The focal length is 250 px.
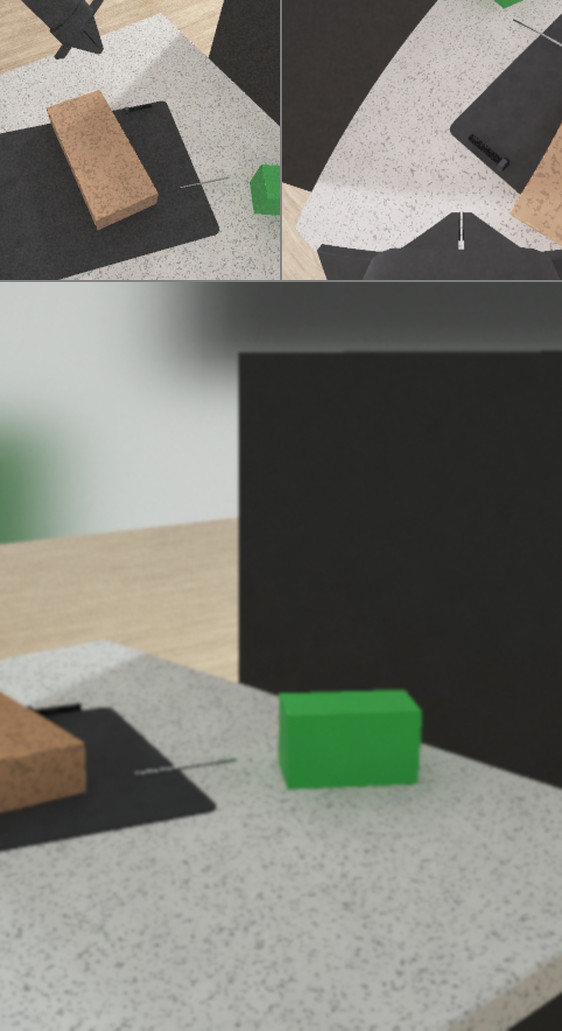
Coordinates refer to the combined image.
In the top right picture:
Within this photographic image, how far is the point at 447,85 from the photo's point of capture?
0.30 metres

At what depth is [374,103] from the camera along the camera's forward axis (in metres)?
0.33

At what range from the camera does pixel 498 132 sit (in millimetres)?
246

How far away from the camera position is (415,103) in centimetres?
30.5

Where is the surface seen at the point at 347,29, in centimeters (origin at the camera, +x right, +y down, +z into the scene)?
(-16.8, -23.9, 49.6)

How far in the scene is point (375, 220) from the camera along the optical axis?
26.7 cm

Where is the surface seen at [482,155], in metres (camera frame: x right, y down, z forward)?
(0.060, 0.016, 0.244)

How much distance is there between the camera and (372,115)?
0.33 meters

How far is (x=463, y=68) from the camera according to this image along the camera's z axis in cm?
29.8

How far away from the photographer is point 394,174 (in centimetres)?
27.9
